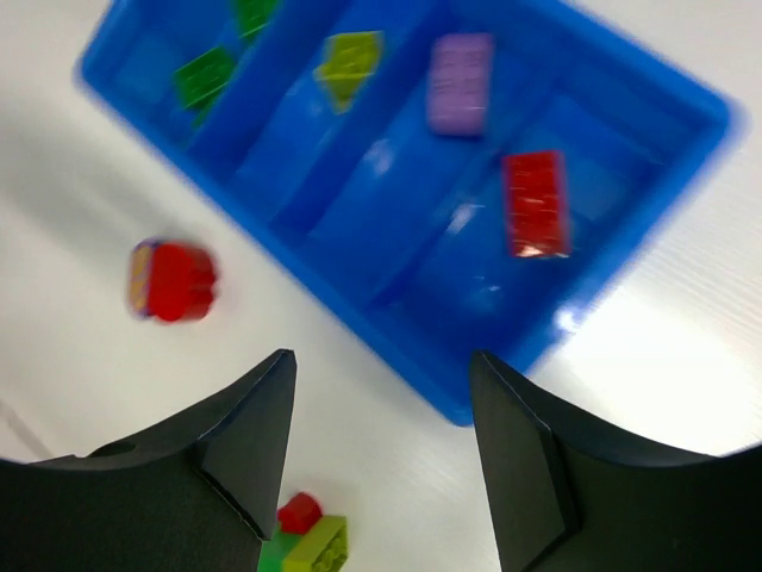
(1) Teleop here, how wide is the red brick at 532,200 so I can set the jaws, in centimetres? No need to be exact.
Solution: roughly 3 cm
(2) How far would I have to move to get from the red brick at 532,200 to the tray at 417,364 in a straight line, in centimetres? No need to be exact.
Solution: roughly 12 cm
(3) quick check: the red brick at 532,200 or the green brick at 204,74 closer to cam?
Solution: the red brick
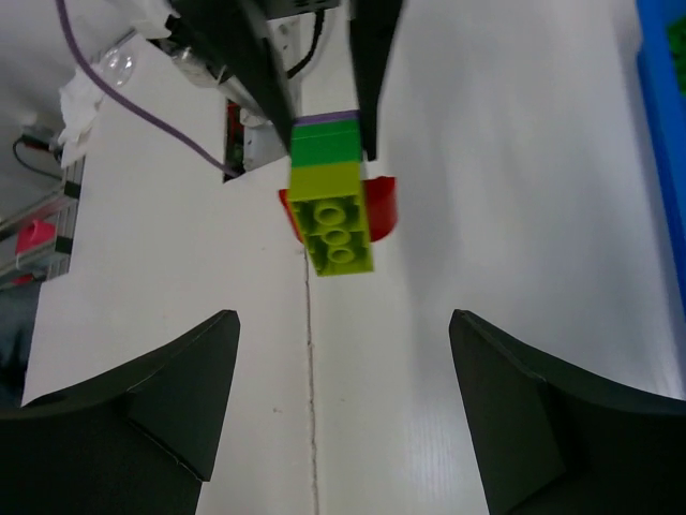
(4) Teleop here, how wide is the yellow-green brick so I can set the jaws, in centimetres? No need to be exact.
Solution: roughly 3 cm
